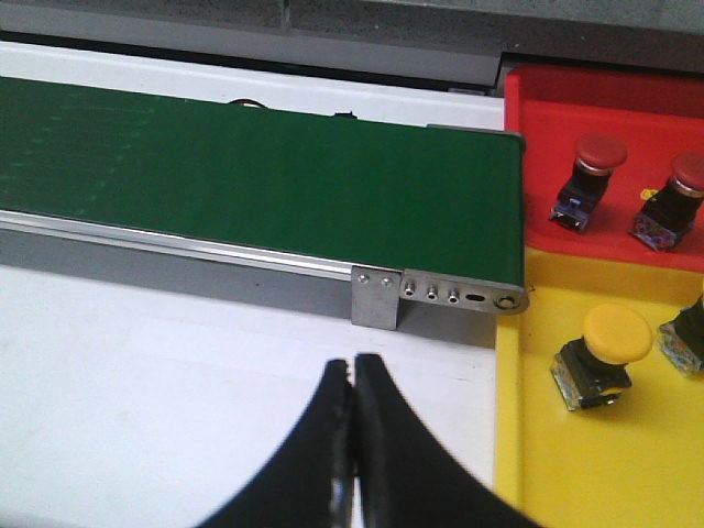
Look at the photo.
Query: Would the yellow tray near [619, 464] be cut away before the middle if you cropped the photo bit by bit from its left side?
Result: No
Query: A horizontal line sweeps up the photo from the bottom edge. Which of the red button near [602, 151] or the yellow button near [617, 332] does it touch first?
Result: The yellow button
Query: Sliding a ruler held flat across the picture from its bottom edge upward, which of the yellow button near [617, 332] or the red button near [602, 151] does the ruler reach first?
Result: The yellow button
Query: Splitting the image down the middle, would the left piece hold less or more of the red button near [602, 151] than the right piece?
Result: Less
